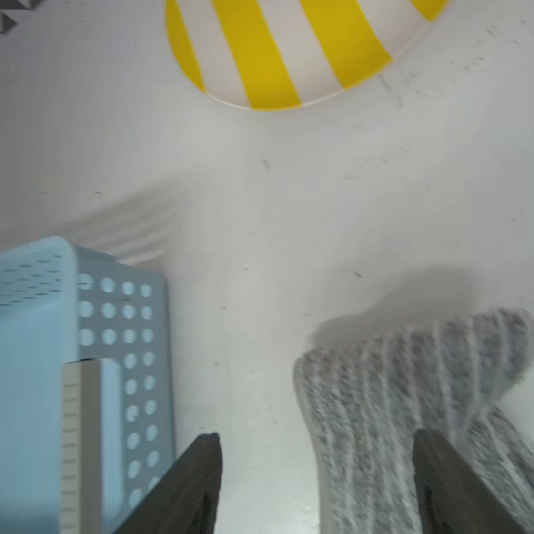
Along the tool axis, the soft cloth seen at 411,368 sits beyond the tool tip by 5.3 cm.
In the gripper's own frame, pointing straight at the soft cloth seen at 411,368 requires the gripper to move down.
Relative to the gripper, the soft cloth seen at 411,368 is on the right.
